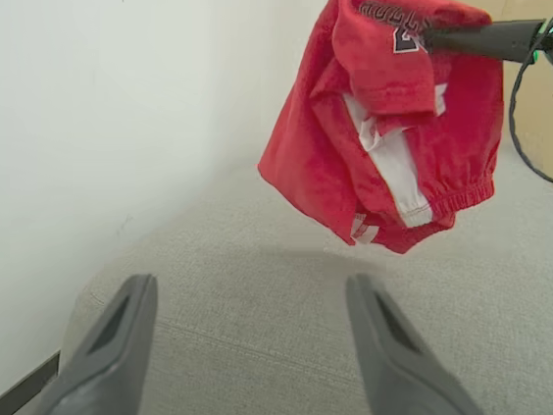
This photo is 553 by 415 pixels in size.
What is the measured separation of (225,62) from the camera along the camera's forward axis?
112.0 cm

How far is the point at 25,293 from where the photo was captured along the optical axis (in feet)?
2.254

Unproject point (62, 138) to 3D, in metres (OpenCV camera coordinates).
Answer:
(-0.321, -0.103, 0.715)

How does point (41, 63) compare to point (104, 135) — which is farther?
point (104, 135)

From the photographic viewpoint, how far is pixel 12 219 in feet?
2.138

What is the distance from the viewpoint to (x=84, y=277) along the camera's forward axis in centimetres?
79.6

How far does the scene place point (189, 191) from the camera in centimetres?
105.4

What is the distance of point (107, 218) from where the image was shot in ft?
2.719

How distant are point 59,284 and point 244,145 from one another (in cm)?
64.4

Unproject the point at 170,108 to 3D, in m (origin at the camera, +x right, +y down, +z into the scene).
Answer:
(-0.209, -0.194, 0.954)

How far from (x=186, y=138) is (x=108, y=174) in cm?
24.5

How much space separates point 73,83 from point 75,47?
5.3cm

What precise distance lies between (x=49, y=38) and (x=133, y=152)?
0.808 feet

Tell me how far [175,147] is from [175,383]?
0.646 metres

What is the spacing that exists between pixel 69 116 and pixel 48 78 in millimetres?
61

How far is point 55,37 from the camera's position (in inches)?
26.82

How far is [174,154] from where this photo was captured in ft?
3.239

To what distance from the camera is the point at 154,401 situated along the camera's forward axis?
1.388ft

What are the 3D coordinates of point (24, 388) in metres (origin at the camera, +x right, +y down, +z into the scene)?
(-0.392, 0.279, 0.699)
